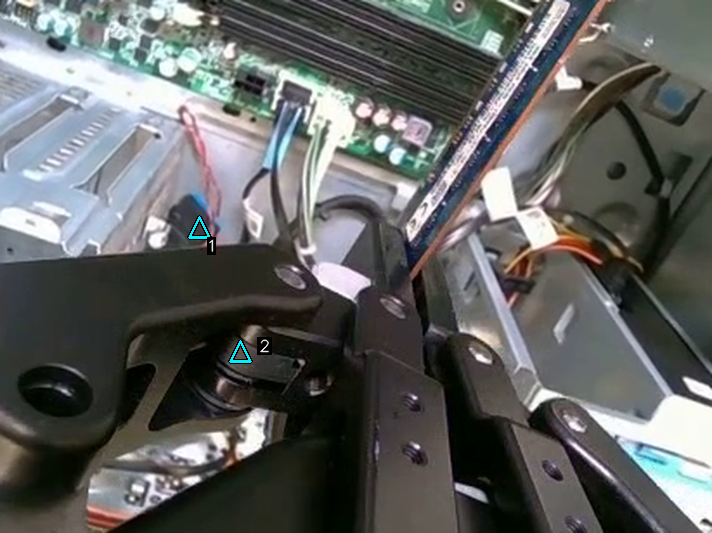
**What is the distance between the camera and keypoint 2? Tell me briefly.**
The depth is 104 mm.

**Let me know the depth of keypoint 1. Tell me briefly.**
About 320 mm.

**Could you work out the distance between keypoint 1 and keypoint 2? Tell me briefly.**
roughly 225 mm

